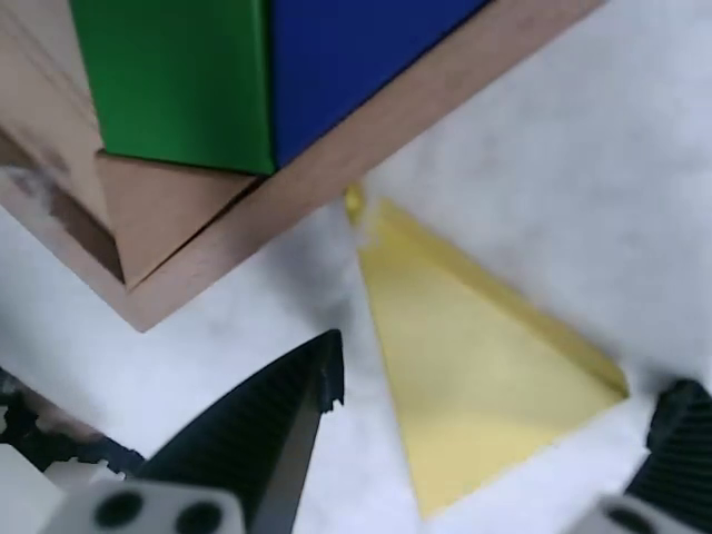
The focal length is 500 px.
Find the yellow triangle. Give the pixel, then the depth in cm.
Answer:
(467,324), 10.9 cm

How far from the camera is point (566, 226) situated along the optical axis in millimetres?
92

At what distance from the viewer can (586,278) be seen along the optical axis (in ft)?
0.319

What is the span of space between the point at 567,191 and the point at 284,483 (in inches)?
2.86

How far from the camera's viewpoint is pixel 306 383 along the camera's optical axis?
10.7 centimetres

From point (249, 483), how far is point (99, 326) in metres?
0.087

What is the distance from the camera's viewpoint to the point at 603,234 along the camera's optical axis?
9.1 cm

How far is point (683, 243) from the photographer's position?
89 mm

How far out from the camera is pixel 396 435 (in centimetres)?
13.7

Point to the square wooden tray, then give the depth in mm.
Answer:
(344, 149), 86 mm

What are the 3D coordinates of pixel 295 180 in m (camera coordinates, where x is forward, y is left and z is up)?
(0.092, 0.013, 0.016)

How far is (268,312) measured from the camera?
0.124 meters

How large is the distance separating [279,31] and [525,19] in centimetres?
3.7

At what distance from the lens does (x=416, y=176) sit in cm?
9.4

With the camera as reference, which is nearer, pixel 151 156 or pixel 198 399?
pixel 151 156

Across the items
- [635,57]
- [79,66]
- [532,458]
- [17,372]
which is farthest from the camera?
[17,372]

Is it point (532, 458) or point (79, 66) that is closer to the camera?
point (79, 66)

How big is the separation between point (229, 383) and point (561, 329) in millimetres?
91

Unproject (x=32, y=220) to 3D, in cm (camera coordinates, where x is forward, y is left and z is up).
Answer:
(11.7, 7.8, 1.1)
